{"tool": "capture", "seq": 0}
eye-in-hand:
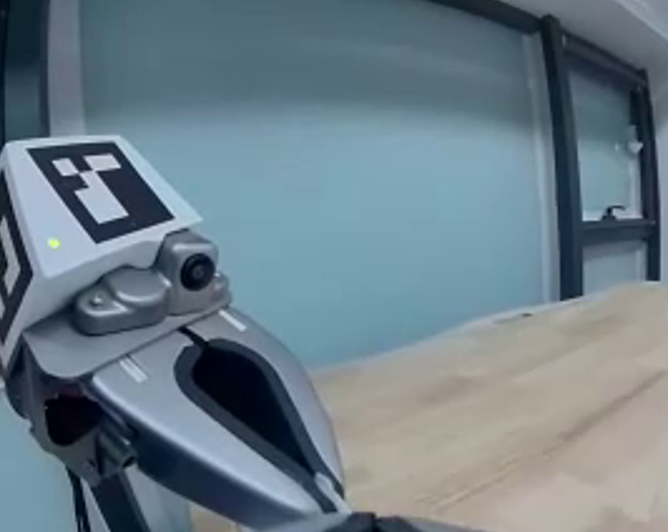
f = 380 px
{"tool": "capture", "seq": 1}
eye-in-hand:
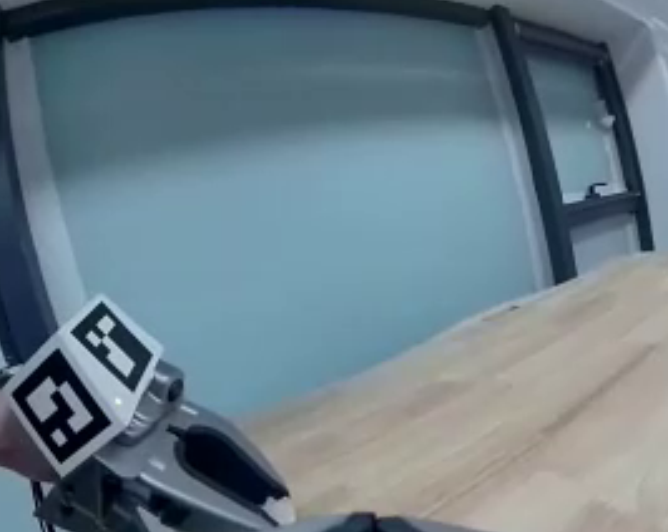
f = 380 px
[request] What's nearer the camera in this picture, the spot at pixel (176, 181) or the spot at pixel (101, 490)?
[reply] The spot at pixel (101, 490) is closer.
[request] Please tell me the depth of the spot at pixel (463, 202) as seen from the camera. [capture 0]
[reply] Roughly 48.0 inches from the viewpoint.
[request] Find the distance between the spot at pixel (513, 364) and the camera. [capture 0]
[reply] Around 20.4 inches.
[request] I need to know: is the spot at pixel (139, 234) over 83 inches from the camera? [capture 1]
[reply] no
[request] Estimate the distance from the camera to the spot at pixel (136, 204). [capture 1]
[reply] That's 35.1 inches.
